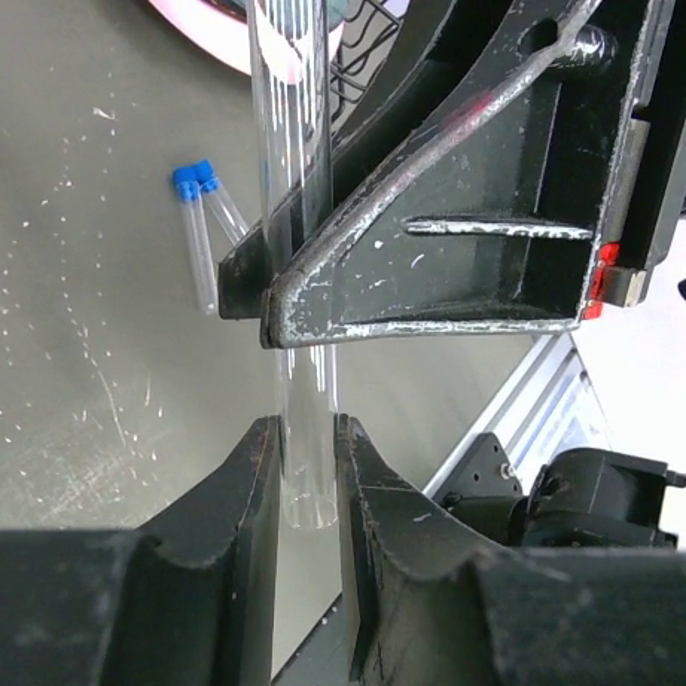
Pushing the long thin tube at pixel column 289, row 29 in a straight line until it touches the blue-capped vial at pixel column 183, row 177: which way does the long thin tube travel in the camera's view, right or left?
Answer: left
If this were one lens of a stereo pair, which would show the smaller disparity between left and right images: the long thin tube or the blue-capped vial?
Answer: the blue-capped vial
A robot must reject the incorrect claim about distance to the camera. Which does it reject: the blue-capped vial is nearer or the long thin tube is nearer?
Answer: the blue-capped vial is nearer
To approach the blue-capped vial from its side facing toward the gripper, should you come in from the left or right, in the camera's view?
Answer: right
